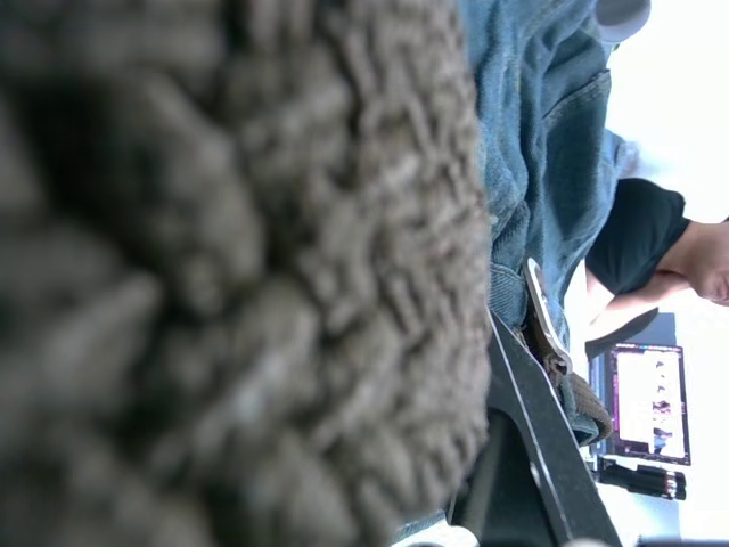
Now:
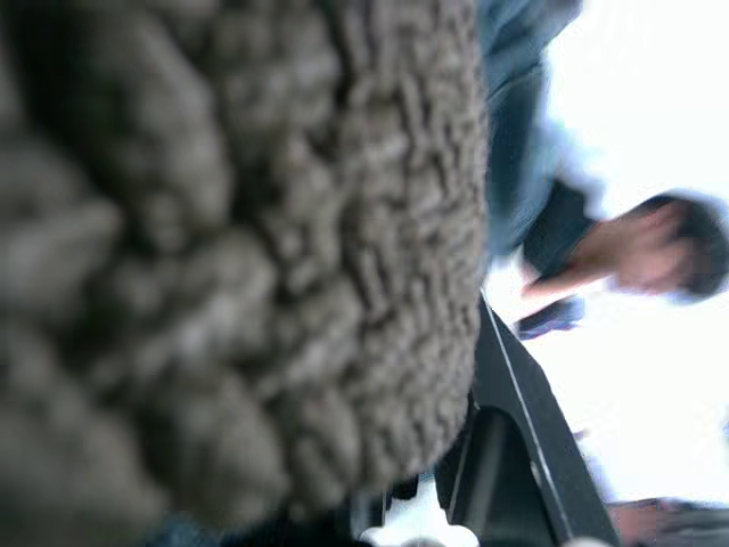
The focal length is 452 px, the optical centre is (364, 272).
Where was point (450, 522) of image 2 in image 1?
on the gripper
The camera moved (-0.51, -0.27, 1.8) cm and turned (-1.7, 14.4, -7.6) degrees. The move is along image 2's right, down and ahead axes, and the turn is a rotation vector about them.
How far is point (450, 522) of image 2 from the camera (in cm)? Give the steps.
Same point in image 1: it moves with the camera, so can't triangulate
Estimated depth: about 7.2 cm
